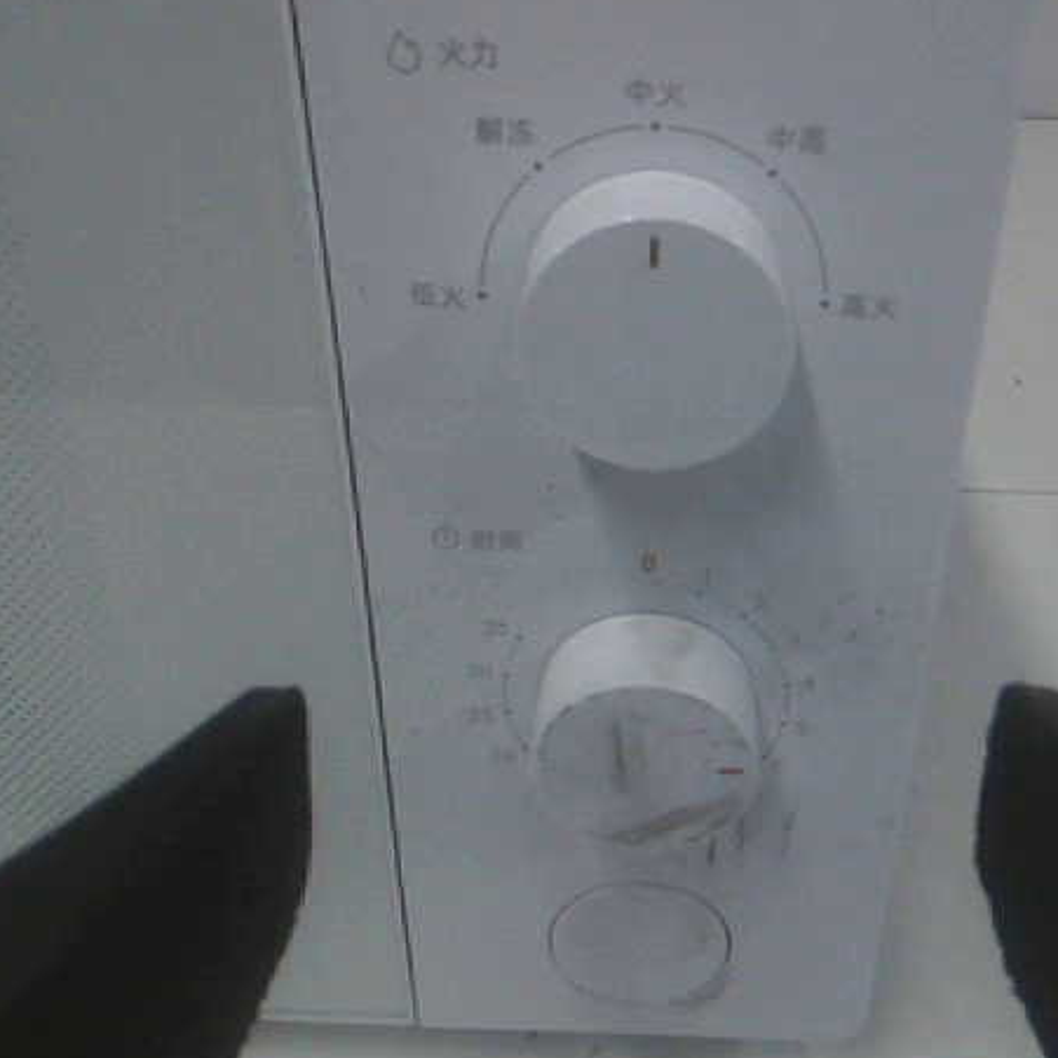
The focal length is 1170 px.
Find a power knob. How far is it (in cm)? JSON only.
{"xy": [655, 320], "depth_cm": 14.9}
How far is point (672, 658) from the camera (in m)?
0.186
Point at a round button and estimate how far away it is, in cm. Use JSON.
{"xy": [639, 941], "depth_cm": 23.3}
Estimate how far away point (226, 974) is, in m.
0.098
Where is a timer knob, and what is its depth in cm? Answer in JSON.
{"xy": [643, 728], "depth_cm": 18.3}
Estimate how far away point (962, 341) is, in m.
0.168
